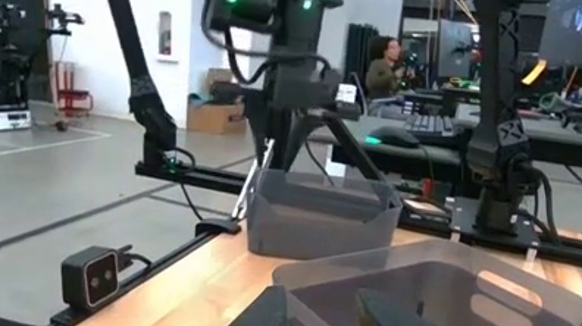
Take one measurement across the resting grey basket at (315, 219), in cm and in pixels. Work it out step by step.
Physical size ≈ 18.7 cm
Edges: (248, 211), (396, 226)
Size in pixels = √((396 − 248)² + (226 − 211)²) = 149 px
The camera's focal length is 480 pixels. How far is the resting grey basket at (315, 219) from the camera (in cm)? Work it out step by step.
Depth = focal length × physical size / size in pixels = 480 × 18.7 / 149 = 60.2 cm
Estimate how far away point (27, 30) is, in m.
4.850
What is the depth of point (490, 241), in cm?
71.3
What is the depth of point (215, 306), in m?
0.475
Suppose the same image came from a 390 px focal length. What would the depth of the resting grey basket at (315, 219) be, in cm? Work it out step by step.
Depth = focal length × physical size / size in pixels = 390 × 18.7 / 149 = 48.9 cm
